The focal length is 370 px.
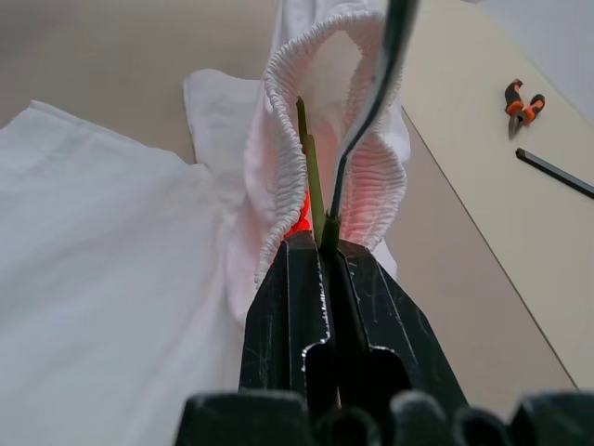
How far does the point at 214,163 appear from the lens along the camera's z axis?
28.4 centimetres

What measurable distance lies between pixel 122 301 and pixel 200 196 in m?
0.094

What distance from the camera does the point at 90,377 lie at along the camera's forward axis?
0.591 ft

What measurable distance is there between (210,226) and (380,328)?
8.33 inches

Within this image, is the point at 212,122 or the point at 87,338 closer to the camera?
the point at 87,338

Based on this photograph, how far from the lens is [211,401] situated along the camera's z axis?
0.165ft

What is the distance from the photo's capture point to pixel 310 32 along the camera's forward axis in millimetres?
103

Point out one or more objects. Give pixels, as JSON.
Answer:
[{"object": "wire hanger", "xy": [371, 103]}]

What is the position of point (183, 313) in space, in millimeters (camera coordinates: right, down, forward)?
(-64, 54, 216)

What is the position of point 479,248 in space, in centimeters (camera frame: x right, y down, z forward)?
(16.5, 2.3, 32.1)

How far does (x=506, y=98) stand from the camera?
465 mm

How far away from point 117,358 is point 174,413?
0.041 metres

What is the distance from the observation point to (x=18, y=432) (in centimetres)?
15.8

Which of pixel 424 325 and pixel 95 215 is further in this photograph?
pixel 95 215

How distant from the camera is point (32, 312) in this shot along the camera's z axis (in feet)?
0.618

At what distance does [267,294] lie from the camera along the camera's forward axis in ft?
0.224

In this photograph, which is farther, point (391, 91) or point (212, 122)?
point (212, 122)

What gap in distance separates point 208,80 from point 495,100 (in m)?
0.373
